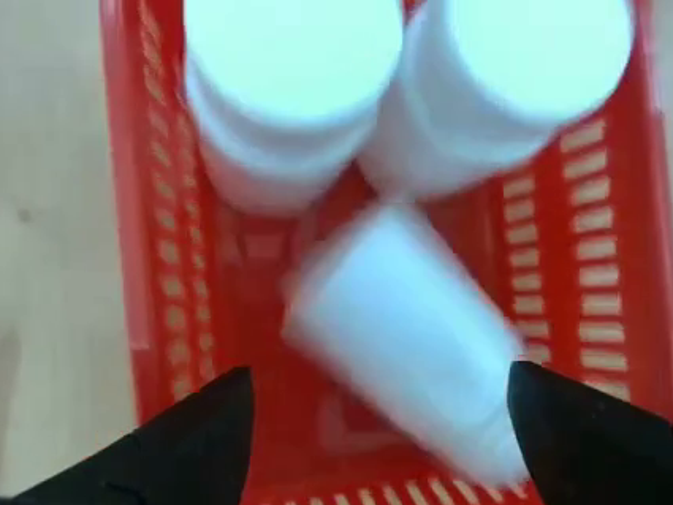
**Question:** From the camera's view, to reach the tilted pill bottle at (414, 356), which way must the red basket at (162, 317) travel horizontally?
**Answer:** right

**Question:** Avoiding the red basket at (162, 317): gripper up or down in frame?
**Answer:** down

